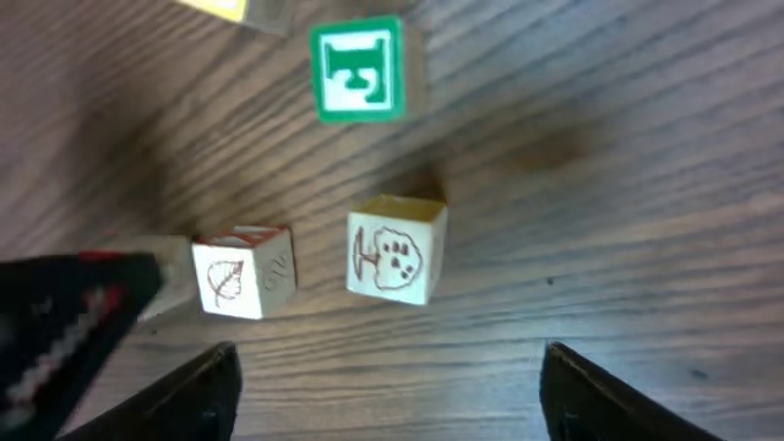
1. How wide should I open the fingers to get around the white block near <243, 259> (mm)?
Approximately 39 mm
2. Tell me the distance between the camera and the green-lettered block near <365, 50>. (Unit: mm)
Approximately 119 mm
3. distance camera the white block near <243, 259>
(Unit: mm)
Approximately 154 mm
